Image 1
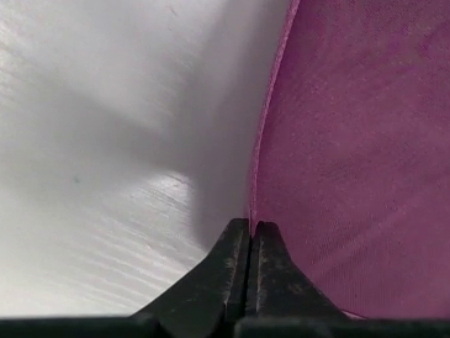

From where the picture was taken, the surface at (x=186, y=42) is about 14.8 cm away.
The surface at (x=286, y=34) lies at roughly 15.0 cm from the camera.
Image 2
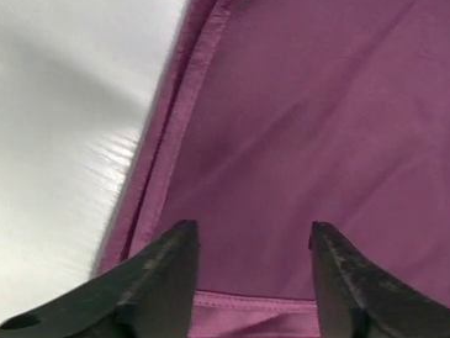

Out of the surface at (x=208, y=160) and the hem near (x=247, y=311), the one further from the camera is the hem near (x=247, y=311).
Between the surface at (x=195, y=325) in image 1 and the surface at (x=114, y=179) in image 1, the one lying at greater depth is the surface at (x=114, y=179) in image 1.
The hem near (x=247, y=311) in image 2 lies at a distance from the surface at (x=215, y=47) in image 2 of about 13.2 cm.
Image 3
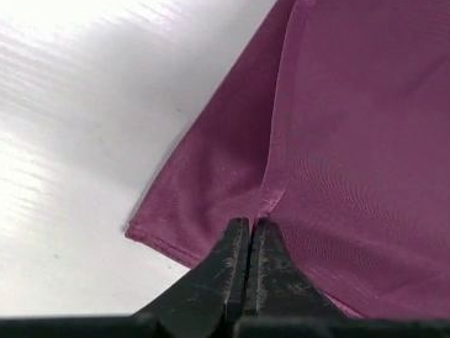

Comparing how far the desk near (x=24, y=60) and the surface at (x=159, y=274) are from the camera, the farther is the surface at (x=159, y=274).
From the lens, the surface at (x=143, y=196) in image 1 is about 16.7 cm away.
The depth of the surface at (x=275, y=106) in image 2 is 20.0 cm.
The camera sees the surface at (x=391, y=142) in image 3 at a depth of 25.4 cm.
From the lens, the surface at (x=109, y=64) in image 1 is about 14.6 cm away.
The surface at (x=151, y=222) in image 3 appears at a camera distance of 24.4 cm.
